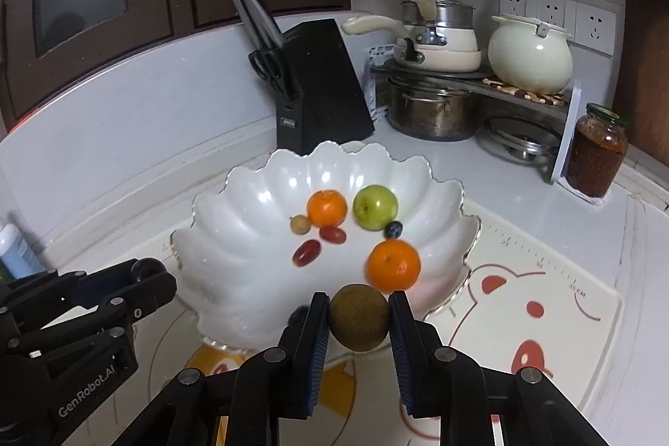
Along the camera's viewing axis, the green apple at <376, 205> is 298 millimeters out.
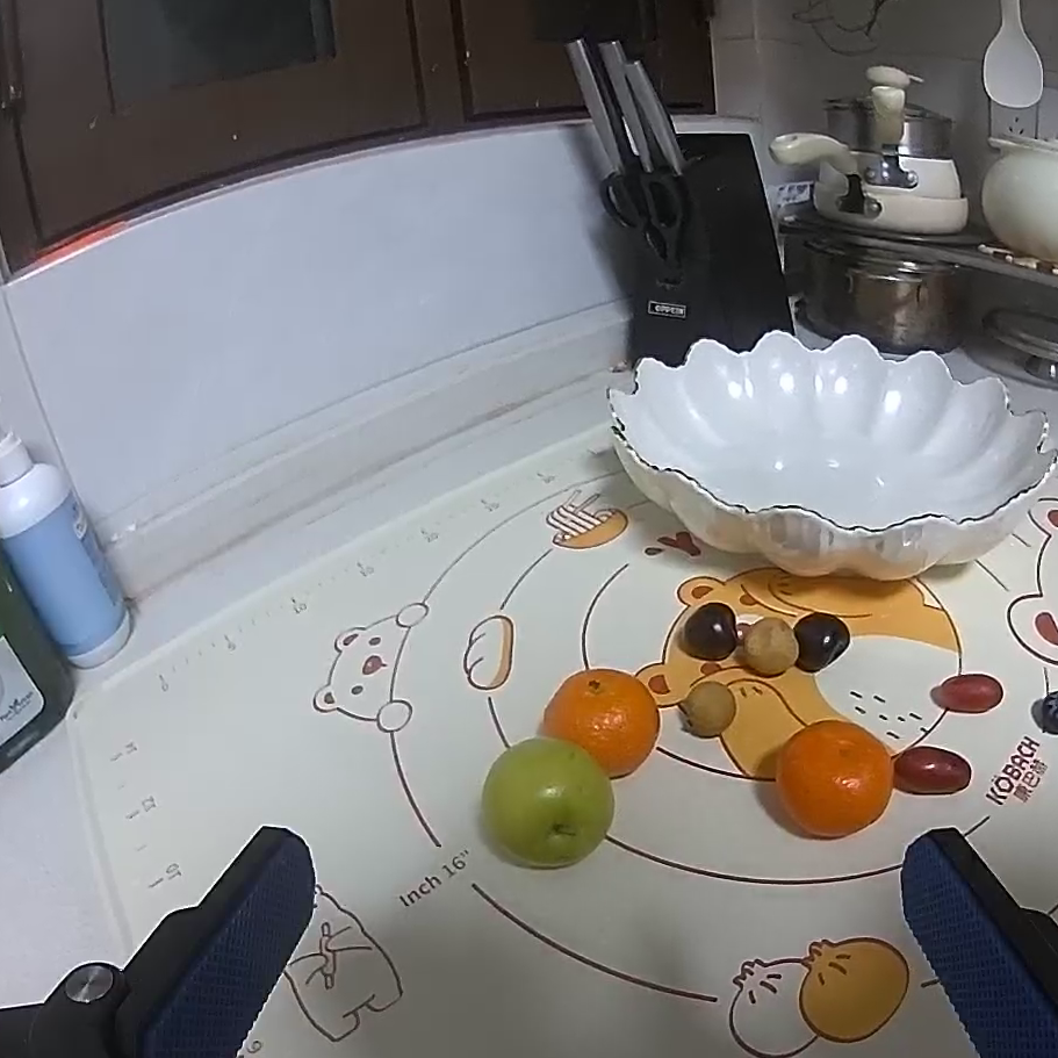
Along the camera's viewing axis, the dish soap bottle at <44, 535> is 324 millimeters out.
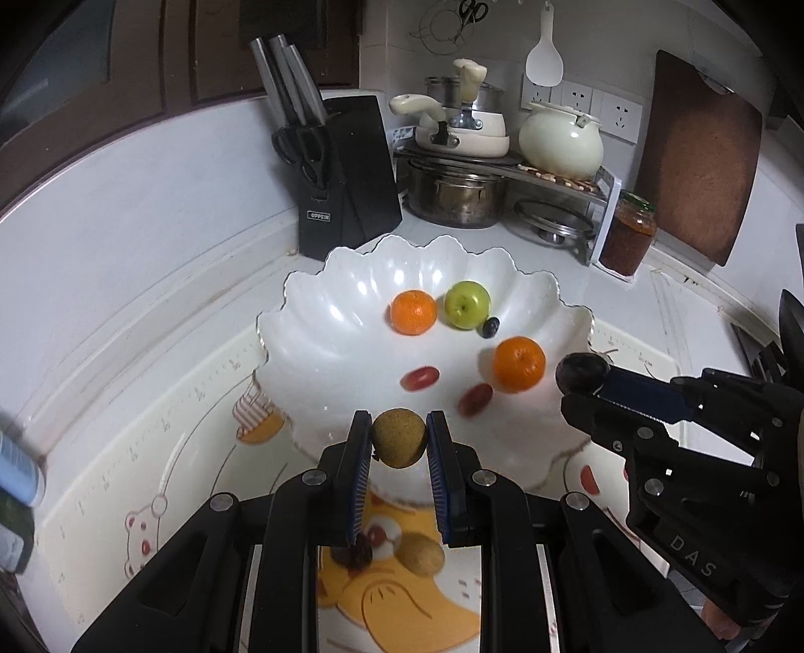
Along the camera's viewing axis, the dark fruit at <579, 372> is 127 millimeters out.
